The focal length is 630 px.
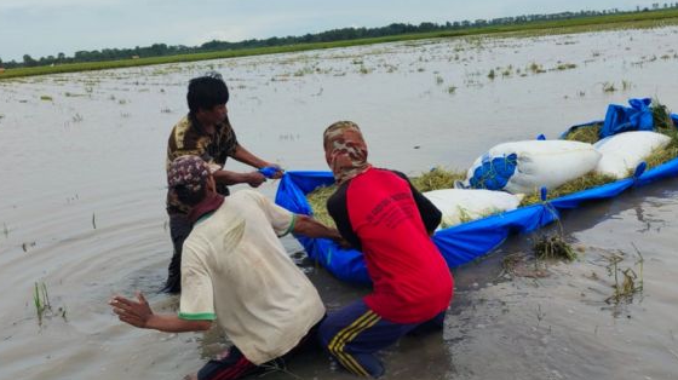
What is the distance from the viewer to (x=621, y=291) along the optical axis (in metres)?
3.48

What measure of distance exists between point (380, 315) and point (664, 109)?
4.88 metres

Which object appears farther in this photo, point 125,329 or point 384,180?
point 125,329

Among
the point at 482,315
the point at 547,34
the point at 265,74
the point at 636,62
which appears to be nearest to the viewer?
the point at 482,315

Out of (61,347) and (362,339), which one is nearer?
(362,339)

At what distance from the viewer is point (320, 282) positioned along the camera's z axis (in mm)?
4230

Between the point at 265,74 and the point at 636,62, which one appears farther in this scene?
the point at 265,74

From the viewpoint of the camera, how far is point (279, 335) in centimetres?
281

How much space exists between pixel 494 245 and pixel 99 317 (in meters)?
2.61

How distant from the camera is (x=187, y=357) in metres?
3.35

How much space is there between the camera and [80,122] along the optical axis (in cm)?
1326

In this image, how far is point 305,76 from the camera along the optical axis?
2152 cm

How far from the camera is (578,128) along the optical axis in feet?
22.6

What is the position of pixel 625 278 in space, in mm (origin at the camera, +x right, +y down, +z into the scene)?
(1647, 512, 3639)

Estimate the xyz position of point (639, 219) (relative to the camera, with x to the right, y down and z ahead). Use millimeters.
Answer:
(2212, 218, 4643)

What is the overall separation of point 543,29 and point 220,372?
49172 millimetres

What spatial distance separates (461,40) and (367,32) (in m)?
37.5

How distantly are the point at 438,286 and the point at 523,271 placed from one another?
1333 millimetres

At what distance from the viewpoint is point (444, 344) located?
3188mm

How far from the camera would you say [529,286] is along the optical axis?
147 inches

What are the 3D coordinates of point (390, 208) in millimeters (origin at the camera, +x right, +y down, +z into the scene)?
(225, 82, 2767)

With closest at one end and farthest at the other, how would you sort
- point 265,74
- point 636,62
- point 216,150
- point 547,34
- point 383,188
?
1. point 383,188
2. point 216,150
3. point 636,62
4. point 265,74
5. point 547,34

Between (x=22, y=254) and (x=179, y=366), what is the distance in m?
2.55
